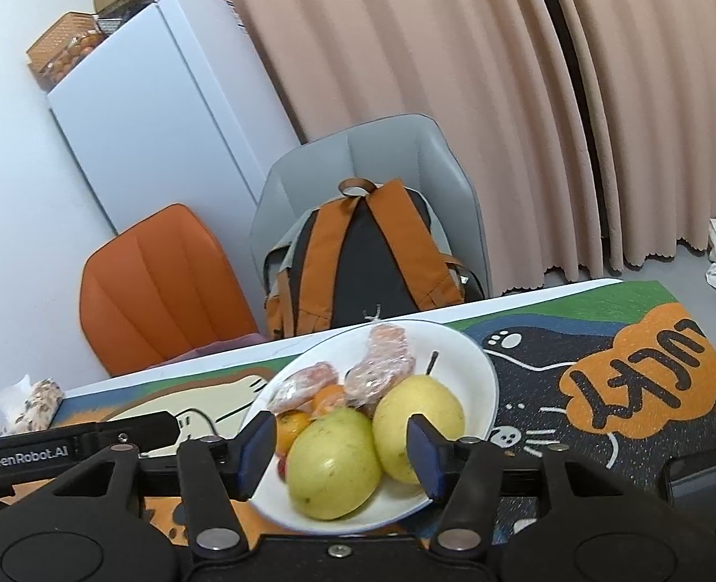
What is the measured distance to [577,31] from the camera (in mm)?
1007

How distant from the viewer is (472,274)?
65.8 centimetres

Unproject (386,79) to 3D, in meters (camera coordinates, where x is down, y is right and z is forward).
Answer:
(-0.721, 0.104, 1.265)

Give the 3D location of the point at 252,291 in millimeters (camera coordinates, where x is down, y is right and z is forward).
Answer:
(0, -287, 1091)

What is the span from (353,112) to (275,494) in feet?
4.360

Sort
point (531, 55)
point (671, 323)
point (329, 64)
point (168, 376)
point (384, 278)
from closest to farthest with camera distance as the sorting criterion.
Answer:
point (671, 323) → point (168, 376) → point (384, 278) → point (531, 55) → point (329, 64)

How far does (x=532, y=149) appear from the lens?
130.4cm

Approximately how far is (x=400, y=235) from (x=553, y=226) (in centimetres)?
104.2

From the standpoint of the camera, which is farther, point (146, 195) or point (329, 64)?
point (329, 64)

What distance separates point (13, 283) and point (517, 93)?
63.54 inches

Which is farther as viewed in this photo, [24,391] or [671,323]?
[24,391]

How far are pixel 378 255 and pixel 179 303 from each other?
0.655 meters

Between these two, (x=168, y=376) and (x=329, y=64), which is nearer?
(x=168, y=376)

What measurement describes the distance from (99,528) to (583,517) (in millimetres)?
81

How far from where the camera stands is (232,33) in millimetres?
1059

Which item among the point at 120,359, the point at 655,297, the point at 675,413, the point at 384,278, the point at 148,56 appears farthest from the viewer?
the point at 120,359

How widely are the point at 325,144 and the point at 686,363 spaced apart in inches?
29.76

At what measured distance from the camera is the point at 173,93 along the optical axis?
898 millimetres

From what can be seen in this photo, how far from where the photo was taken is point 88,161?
3.286ft

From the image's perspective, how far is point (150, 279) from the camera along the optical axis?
1040mm

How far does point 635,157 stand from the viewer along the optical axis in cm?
118.5

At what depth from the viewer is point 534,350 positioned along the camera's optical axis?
328 mm

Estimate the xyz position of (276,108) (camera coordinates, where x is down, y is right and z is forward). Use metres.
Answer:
(-0.621, -0.267, 1.269)
